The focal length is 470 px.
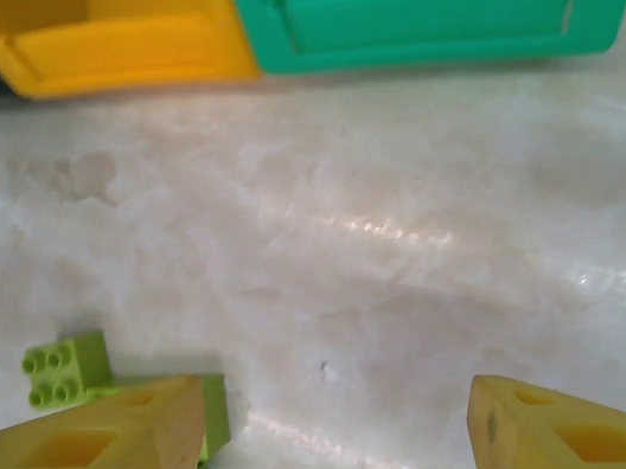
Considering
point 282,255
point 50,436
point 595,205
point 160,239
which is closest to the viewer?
point 50,436

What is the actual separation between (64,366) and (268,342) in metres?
0.100

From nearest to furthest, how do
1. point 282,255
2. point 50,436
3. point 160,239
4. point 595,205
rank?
point 50,436 → point 595,205 → point 282,255 → point 160,239

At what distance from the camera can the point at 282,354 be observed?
211 millimetres

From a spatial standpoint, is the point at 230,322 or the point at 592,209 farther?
the point at 230,322

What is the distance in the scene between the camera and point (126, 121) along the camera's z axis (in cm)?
23.6

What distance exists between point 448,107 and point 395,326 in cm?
9.2

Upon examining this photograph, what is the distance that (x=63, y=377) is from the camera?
0.229 m

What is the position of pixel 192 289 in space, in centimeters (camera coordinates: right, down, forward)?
(-5.7, 2.6, 22.6)

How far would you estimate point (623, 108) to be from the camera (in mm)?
163

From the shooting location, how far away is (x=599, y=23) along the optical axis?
0.135 m

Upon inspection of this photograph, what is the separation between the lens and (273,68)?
0.567 feet

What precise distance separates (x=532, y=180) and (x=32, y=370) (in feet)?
0.801

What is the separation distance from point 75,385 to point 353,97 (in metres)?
0.186

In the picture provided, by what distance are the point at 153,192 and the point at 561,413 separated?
0.670 feet

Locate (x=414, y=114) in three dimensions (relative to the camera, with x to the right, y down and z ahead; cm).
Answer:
(4.2, -4.9, 18.8)

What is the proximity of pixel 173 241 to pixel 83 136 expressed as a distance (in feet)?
0.252

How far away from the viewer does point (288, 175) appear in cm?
20.8

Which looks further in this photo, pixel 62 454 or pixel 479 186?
pixel 479 186

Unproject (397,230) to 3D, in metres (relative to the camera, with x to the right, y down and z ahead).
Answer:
(0.035, -0.002, 0.192)

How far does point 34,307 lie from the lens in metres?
0.260

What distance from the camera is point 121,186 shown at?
9.38 inches
